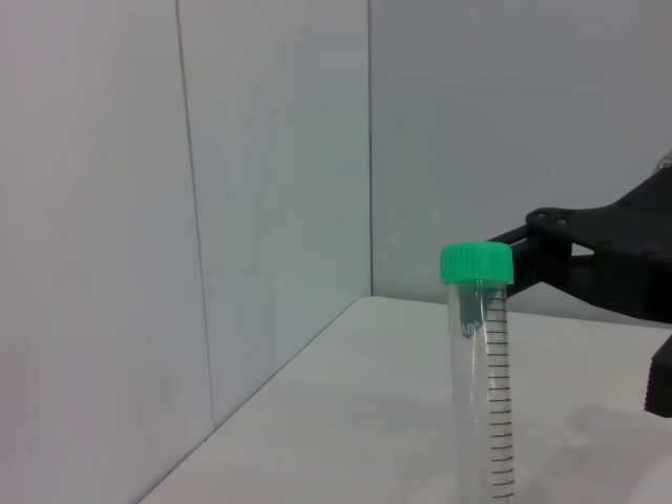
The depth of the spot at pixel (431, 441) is 54 cm.
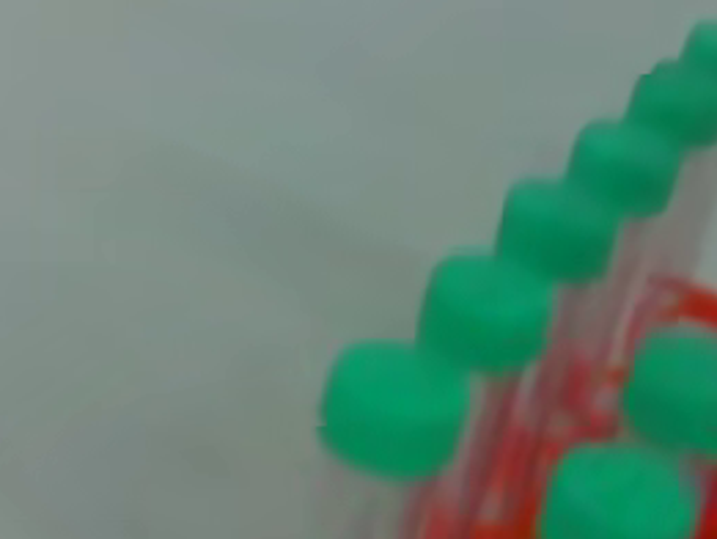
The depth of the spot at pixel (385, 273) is 51 cm.
